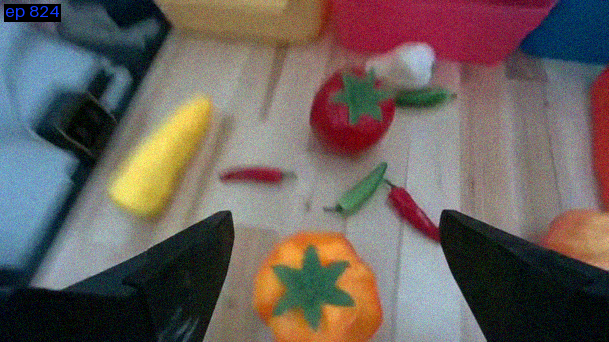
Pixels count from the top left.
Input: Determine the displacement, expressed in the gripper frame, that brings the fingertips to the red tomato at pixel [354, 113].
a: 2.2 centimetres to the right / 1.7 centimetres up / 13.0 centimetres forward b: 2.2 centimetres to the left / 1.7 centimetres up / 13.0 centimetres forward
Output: a
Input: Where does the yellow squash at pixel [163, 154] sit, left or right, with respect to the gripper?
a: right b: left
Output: b
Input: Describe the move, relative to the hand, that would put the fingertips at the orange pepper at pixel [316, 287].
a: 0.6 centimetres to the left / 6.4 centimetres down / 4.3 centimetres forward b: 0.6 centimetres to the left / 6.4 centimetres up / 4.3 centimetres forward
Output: a
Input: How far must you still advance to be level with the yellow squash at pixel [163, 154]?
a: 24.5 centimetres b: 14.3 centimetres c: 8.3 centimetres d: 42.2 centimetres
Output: b
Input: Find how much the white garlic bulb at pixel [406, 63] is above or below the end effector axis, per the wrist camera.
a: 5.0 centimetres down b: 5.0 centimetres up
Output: b
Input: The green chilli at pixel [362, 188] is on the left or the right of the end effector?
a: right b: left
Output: a
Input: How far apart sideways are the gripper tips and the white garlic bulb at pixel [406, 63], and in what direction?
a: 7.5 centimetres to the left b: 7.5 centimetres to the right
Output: b
